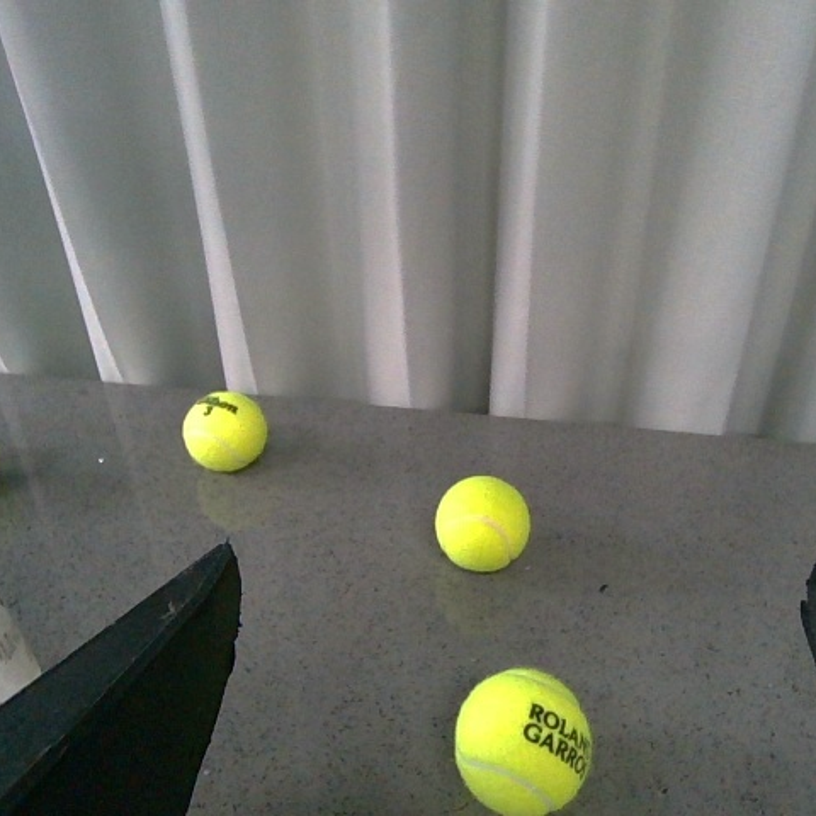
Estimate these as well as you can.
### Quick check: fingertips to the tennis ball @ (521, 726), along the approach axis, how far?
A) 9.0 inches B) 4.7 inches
B) 4.7 inches

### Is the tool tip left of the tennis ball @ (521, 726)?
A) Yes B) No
A) Yes

